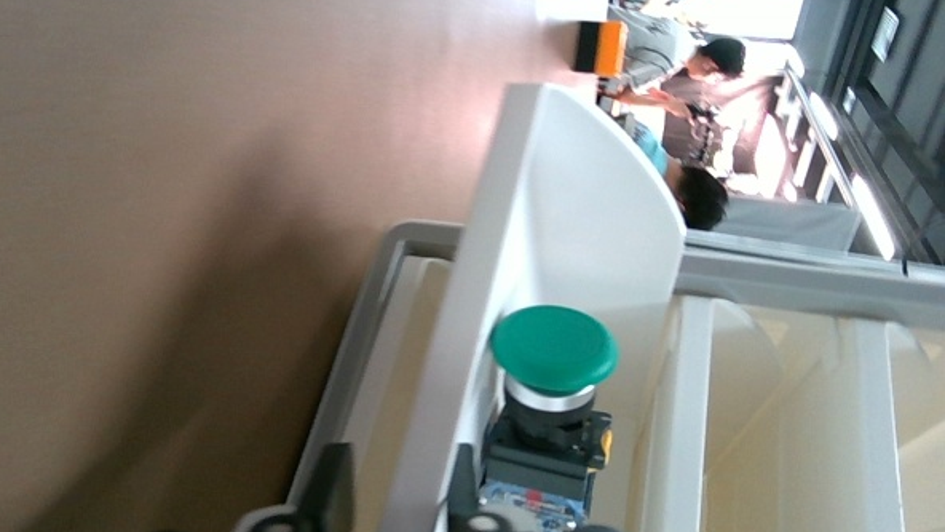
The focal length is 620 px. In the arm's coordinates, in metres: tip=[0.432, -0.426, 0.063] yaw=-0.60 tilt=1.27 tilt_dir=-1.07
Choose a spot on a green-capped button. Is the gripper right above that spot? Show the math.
Green-capped button: pixel (549, 345)
Where the gripper would land: (183, 418)
Gap right in the image ≈ 0.044 m
Gap up in the image ≈ 0.017 m
Image right, in the arm's axes = (cos(yaw), sin(yaw)) = (cos(-0.60), sin(-0.60)) = (0.825, -0.565)
Image up, in the arm's axes = (-sin(yaw), cos(yaw)) = (0.565, 0.825)
Move = gap right × image right + gap up × image up = 0.044 × (0.825, -0.565) + 0.017 × (0.565, 0.825) = (0.046, -0.011) m
Goal = tip + move = (0.432, -0.426) + (0.046, -0.011) = (0.478, -0.437) m
Length of the move = √(0.046² + (-0.011)²) = 0.047 m
Lined up (within 0.02 m)? 0.047 ≥ 0.02, so no
